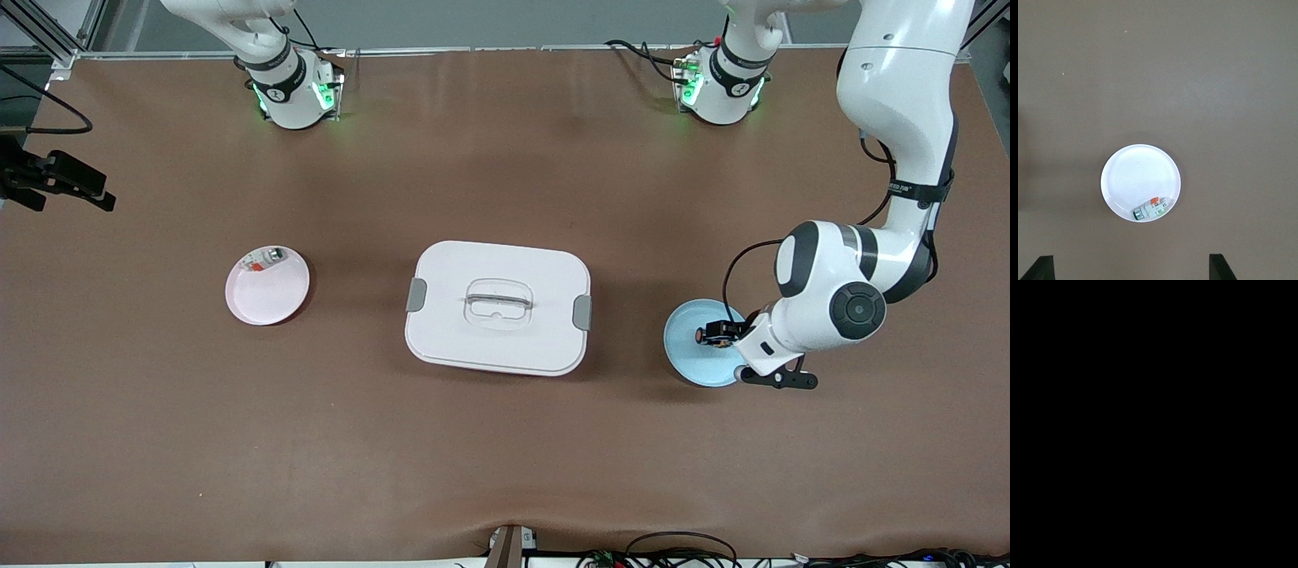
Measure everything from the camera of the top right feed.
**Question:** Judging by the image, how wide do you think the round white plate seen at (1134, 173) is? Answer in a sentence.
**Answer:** The round white plate seen at (1134, 173) measures 7.3 inches across.

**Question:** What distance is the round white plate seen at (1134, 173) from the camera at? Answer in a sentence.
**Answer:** The camera is separated from the round white plate seen at (1134, 173) by 24.3 inches.

